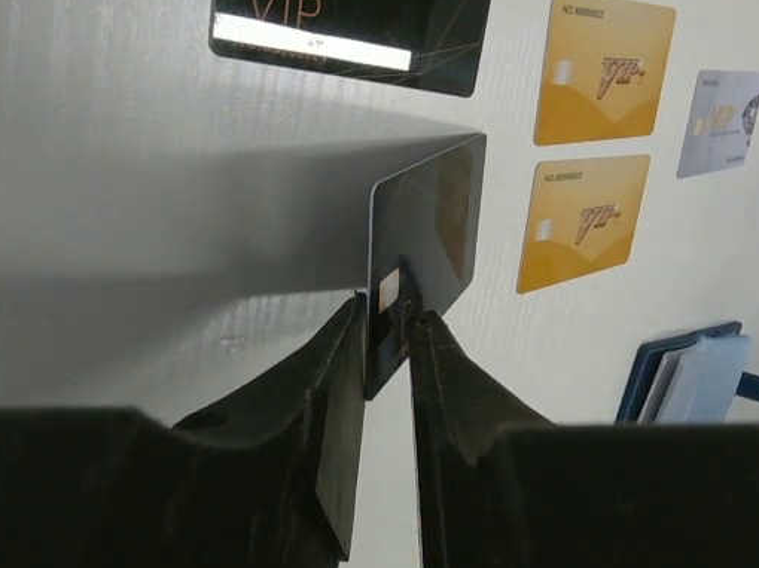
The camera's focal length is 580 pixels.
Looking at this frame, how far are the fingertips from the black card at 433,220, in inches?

approximately 1.5 in

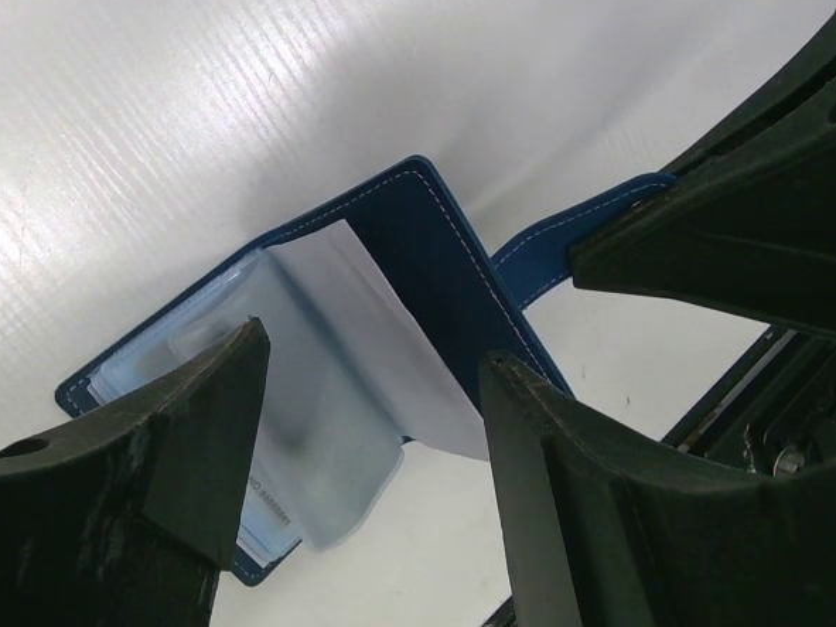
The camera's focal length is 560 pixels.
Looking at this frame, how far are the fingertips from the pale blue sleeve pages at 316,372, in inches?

approximately 1.9 in

